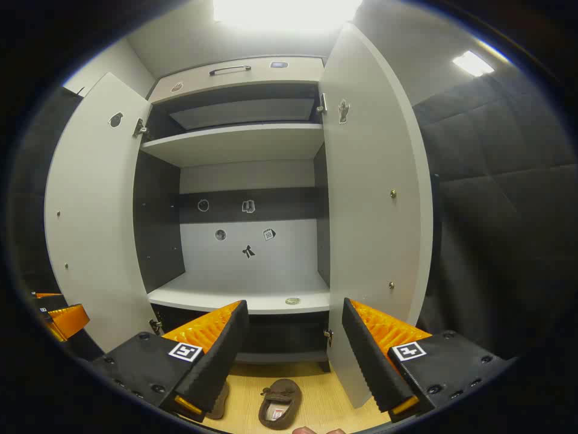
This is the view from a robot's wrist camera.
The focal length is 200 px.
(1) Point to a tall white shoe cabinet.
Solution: (x=247, y=181)
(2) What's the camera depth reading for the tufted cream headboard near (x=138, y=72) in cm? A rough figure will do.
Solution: not found
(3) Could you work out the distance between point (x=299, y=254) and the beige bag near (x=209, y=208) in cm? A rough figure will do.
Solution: can't see any beige bag
